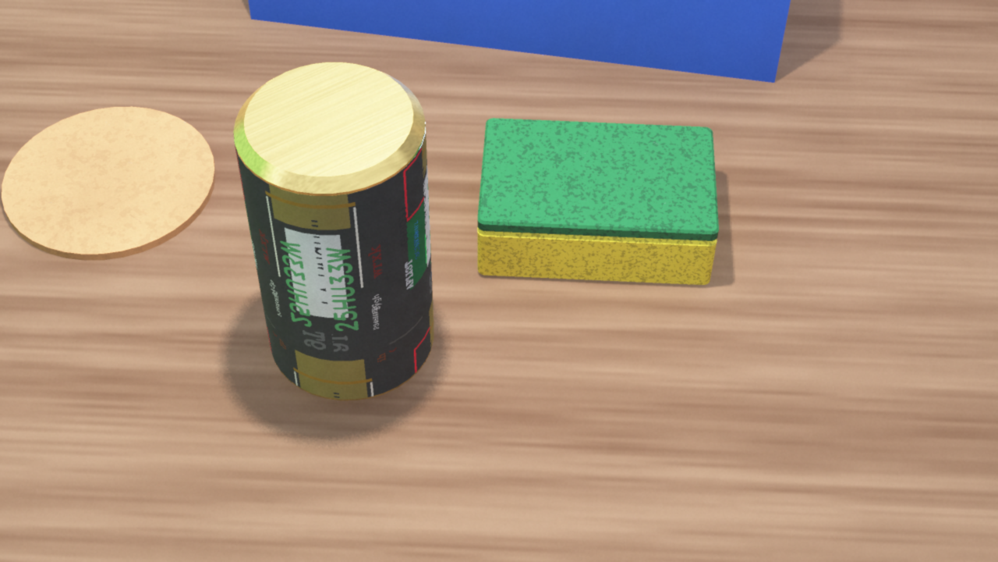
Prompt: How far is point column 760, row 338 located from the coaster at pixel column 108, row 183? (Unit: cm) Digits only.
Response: 29.2

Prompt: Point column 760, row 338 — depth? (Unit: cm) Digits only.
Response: 59.6

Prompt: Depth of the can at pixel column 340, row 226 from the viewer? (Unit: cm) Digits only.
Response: 49.5

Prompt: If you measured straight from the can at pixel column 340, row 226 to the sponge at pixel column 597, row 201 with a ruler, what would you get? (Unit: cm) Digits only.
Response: 14.1

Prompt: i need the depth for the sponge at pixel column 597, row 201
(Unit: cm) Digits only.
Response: 59.9

